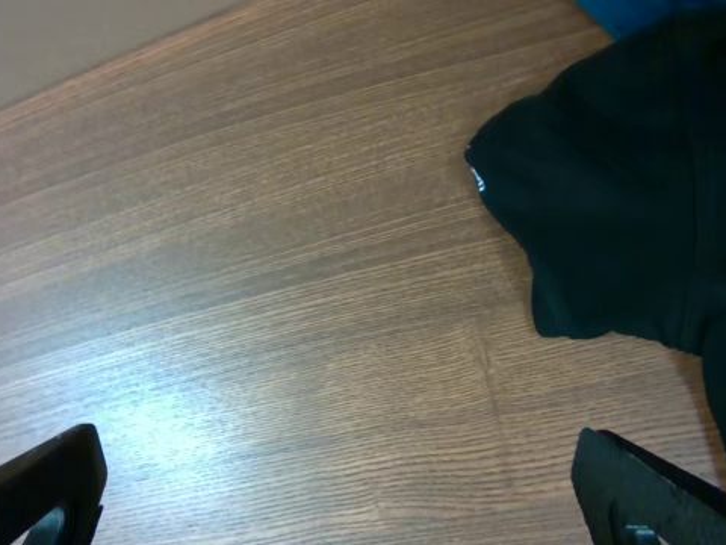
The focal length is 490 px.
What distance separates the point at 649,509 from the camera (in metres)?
0.075

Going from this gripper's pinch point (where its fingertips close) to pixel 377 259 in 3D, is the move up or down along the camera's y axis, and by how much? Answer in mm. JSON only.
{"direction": "up", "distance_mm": 43}

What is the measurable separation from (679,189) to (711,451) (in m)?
0.133

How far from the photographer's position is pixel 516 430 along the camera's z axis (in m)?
0.268

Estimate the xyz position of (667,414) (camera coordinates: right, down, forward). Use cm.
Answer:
(15.6, 7.2, 25.4)

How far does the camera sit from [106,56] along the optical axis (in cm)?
39.5

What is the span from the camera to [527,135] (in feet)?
0.925

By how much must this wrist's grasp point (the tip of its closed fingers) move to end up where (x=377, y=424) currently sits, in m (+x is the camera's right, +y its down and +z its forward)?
(0.011, 0.053, 0.190)

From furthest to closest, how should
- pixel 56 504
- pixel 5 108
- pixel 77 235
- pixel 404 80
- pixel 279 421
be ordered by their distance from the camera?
1. pixel 5 108
2. pixel 77 235
3. pixel 404 80
4. pixel 279 421
5. pixel 56 504

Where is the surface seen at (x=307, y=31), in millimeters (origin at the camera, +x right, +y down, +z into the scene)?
(-41, -178, 359)

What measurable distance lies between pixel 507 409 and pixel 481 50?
22.8 centimetres

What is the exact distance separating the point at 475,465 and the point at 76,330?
0.937 feet

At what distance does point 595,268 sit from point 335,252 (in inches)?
5.93

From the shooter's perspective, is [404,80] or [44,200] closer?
[404,80]

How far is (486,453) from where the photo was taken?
10.56 inches

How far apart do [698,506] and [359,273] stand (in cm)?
24.9

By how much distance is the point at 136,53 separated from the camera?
0.393 meters

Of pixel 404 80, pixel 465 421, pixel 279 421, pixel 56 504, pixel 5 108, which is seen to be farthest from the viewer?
pixel 5 108

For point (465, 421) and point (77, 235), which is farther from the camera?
point (77, 235)

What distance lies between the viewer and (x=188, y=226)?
13.55 inches

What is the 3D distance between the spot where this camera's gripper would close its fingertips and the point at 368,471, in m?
0.201

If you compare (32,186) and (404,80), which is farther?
(32,186)

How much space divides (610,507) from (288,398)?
0.235 m

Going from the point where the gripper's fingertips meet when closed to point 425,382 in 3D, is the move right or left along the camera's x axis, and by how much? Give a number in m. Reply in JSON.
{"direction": "right", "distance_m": 0.039}

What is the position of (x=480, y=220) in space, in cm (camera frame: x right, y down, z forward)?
(7.1, -3.2, 29.9)

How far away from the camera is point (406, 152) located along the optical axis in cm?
32.0

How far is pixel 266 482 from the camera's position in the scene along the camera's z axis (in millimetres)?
291
